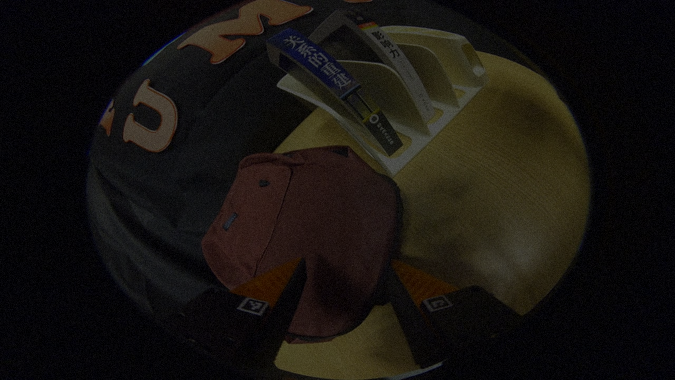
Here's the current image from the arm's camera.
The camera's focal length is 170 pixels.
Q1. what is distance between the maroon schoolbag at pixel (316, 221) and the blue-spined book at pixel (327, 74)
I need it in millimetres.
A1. Approx. 190 mm

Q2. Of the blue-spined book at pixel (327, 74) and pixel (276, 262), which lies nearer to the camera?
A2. The blue-spined book at pixel (327, 74)

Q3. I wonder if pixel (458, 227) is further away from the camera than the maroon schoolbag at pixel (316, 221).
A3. No

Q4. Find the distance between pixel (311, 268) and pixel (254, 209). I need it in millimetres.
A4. Approx. 183 mm

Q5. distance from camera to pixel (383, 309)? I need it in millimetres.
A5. Approx. 143 mm

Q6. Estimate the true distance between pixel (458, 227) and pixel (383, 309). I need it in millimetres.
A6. Approx. 131 mm

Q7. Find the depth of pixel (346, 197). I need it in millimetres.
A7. Approx. 188 mm

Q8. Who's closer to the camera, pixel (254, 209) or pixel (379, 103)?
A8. Pixel (379, 103)

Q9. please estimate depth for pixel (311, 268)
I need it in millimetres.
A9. Approx. 171 mm

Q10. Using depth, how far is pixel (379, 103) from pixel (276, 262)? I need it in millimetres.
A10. Approx. 316 mm

